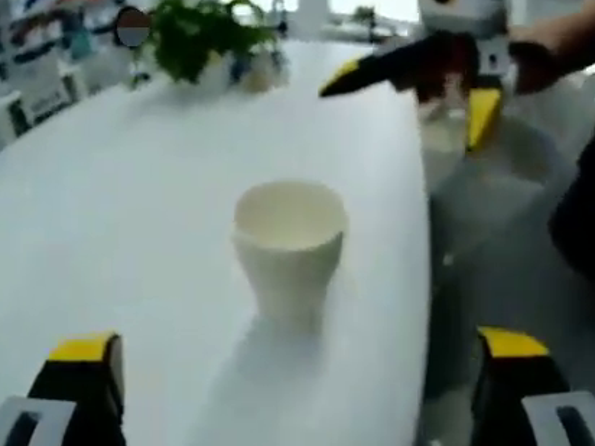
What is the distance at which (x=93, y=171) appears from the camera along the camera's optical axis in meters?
0.48

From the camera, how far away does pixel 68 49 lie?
8.481 feet

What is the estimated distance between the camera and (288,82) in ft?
2.82

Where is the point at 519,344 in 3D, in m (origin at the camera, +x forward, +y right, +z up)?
(0.081, 0.077, -0.043)

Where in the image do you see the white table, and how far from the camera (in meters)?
[156, 182], 0.440 meters

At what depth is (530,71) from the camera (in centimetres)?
20.5

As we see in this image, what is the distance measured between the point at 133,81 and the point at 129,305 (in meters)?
1.05

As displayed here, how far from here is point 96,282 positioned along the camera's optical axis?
287 millimetres

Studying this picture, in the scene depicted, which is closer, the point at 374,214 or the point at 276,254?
the point at 276,254

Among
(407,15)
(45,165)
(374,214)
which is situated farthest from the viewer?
(407,15)

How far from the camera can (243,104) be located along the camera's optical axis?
0.71m

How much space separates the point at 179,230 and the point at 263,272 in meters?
0.21

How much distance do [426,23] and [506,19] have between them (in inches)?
3.09

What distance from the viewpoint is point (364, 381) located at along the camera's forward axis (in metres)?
0.22

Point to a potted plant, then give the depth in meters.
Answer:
(200, 31), 0.607 meters

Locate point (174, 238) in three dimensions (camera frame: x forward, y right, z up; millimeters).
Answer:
(345, -146, -20)

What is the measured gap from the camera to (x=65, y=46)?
2.61 m

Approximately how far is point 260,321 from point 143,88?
1.03 metres

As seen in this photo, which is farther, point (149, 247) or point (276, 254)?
point (149, 247)
